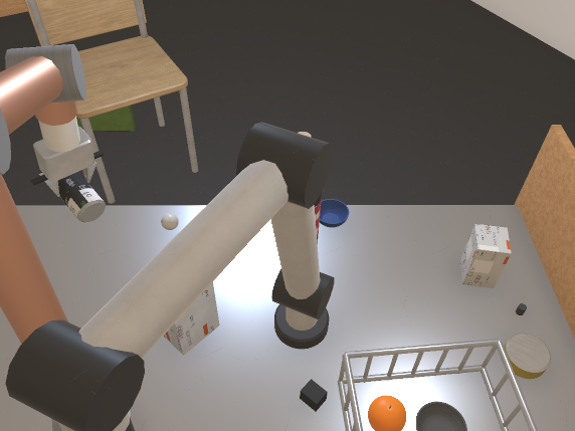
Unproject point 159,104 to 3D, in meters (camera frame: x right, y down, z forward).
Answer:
(-0.597, -0.516, 2.518)

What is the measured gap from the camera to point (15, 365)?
0.487 m

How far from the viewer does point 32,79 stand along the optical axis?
66.2 cm

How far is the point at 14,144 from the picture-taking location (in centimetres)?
249.9

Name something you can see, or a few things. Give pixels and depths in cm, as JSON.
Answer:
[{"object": "can", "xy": [527, 355], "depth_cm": 99.9}, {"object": "box", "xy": [485, 255], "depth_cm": 107.5}, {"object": "block", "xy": [313, 395], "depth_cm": 94.3}, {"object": "bowl", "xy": [333, 213], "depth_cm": 129.0}]

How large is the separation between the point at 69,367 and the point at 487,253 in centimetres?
84.5

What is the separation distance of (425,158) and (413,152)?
0.066m

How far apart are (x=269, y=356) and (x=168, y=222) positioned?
39.9cm

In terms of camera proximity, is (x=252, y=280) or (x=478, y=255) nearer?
(x=478, y=255)

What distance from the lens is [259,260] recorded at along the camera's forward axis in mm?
1193

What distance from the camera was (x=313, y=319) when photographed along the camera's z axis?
101.8 cm

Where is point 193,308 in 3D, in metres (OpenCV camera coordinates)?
(-0.170, 0.169, 0.966)

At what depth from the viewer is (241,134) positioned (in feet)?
8.458

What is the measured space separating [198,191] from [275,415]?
1475 mm

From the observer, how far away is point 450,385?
0.993m

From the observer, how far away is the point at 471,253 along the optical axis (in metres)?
1.106

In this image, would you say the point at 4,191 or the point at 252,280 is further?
the point at 252,280
